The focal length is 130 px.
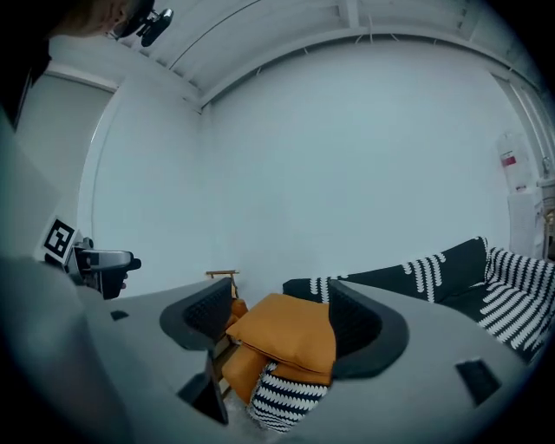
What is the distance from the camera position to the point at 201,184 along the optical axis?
1166mm

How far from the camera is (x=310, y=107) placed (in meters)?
0.817

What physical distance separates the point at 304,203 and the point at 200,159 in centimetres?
116.6

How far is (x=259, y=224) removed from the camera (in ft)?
3.266

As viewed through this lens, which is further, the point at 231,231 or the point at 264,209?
the point at 231,231

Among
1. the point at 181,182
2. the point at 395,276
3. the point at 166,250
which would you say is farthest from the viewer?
the point at 181,182

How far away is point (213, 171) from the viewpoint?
1.202m

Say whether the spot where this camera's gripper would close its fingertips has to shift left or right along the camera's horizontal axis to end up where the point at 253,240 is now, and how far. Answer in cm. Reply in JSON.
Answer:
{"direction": "left", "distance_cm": 18.6}

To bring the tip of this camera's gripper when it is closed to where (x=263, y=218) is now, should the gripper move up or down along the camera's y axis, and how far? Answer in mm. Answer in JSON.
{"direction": "up", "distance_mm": 57}

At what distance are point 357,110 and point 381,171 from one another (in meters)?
0.481

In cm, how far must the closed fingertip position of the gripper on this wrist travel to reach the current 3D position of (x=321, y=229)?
76.2

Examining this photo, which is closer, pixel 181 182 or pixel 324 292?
pixel 324 292

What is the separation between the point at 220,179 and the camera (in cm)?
116.3

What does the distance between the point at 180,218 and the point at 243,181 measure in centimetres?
59.9

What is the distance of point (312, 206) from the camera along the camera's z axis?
83.5 cm

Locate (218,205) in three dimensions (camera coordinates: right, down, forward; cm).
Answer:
(-56.8, -12.9, 117.6)

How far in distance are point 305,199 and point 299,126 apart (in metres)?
0.565

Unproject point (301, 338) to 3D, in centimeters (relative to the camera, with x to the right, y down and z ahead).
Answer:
(8.8, 44.7, 38.8)

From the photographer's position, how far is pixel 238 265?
1.086 m

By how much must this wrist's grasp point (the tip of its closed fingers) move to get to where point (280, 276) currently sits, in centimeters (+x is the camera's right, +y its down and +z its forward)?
(2.6, 36.9, 82.3)

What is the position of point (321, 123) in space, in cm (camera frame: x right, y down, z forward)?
(31.1, -68.9, 79.3)

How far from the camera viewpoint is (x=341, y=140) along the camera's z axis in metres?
0.746

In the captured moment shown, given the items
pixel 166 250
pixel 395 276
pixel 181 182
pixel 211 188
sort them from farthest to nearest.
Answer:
pixel 211 188 > pixel 181 182 > pixel 166 250 > pixel 395 276

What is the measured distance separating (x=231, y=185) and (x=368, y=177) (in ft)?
3.430

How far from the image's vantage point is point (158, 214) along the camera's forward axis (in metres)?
0.760

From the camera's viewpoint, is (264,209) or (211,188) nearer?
(264,209)

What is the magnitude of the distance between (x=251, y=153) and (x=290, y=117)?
0.431 m
